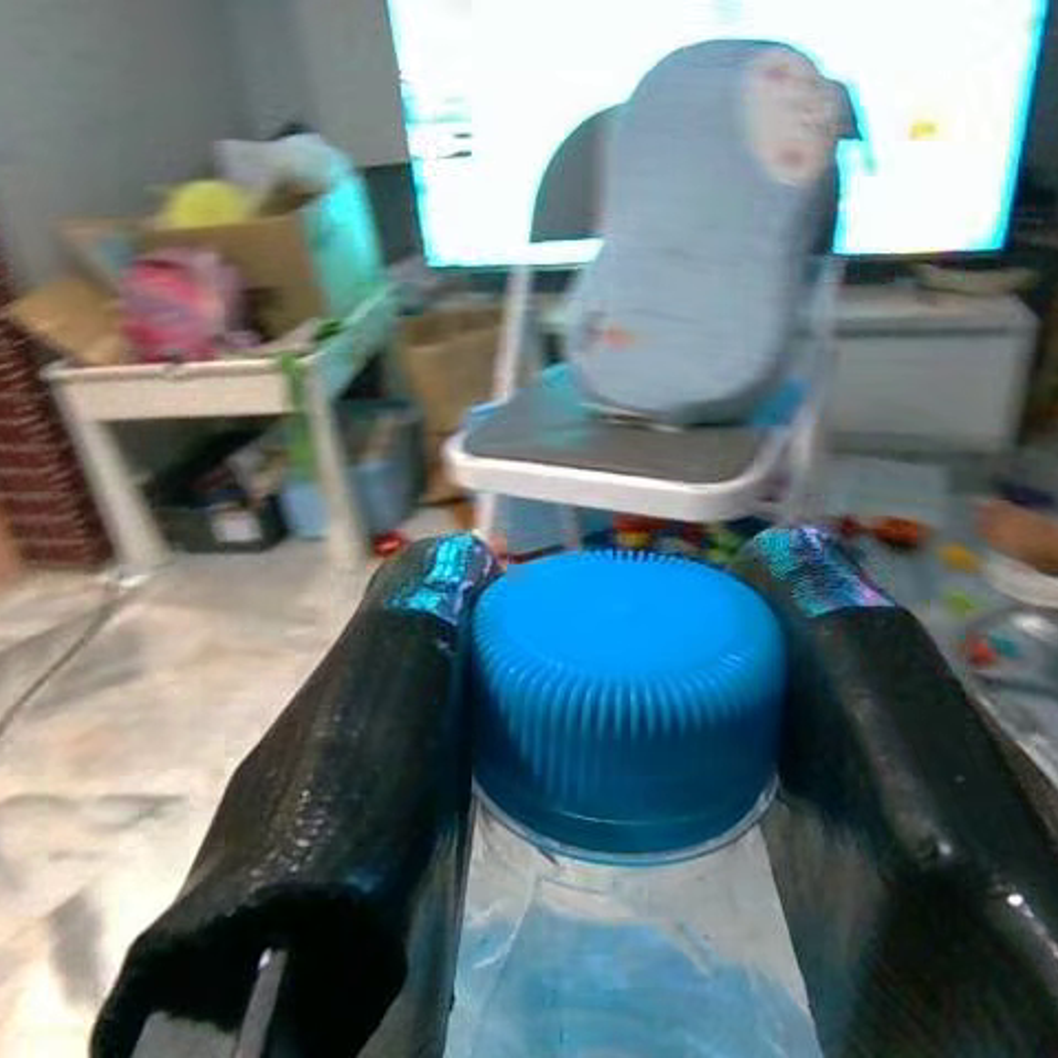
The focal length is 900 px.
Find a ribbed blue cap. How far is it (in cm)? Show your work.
Pixel: (627, 671)
Endpoints: (477, 703), (779, 703)
Span in the image = 779 - 477 = 302 px
Real span ≈ 2.5 cm
Depth = focal length × real span / span in the image = 900 × 2.5 / 302 = 7.5 cm
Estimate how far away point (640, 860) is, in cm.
7.4
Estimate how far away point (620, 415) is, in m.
1.056
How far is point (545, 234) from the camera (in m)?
1.171
